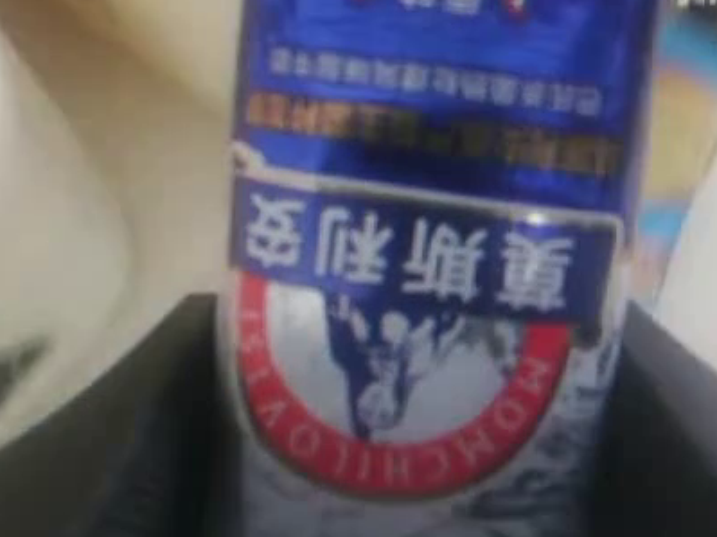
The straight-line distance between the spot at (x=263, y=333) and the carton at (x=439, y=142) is 2.6 centimeters.
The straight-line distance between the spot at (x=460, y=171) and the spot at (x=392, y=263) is 1.1 centimeters.
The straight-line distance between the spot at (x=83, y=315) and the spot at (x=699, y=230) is 22.0 centimeters.
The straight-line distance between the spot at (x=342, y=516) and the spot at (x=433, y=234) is 3.0 centimeters.
